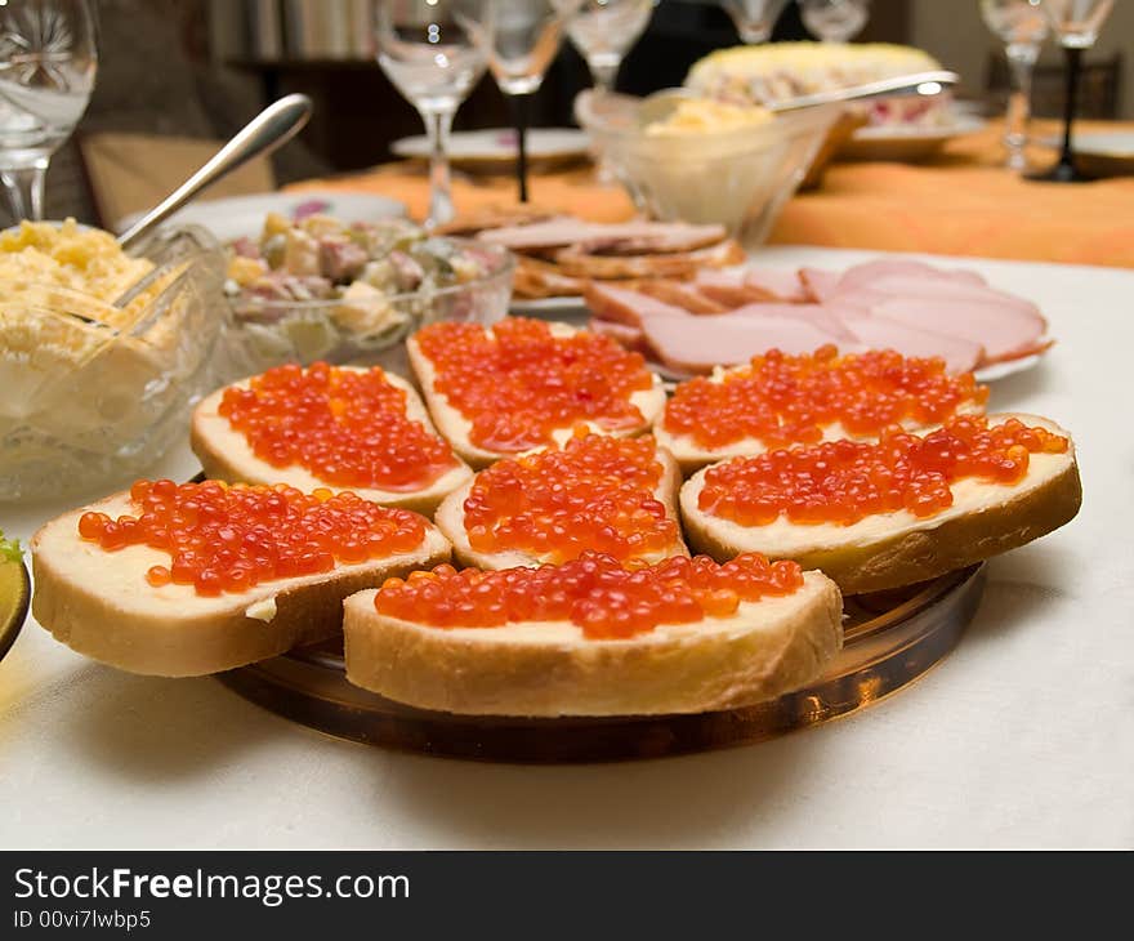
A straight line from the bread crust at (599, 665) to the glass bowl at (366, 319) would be 25.8 cm long.
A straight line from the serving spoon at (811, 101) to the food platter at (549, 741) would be 52.5 cm long.
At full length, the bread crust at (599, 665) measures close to 12.4 cm.
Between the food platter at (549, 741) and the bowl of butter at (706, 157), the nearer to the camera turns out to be the food platter.
